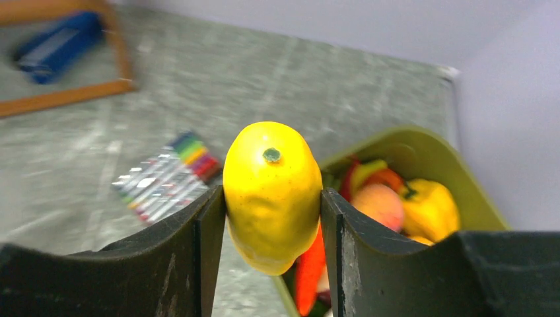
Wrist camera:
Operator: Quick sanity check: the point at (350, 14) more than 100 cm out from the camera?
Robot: no
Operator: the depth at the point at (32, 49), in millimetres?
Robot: I'd estimate 438 mm.
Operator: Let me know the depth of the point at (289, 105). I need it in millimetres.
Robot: Depth: 536 mm.
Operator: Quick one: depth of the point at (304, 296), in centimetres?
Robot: Looks like 28.7 cm.
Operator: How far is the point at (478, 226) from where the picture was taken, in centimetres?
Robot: About 37.5 cm.
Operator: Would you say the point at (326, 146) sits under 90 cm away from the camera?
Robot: yes
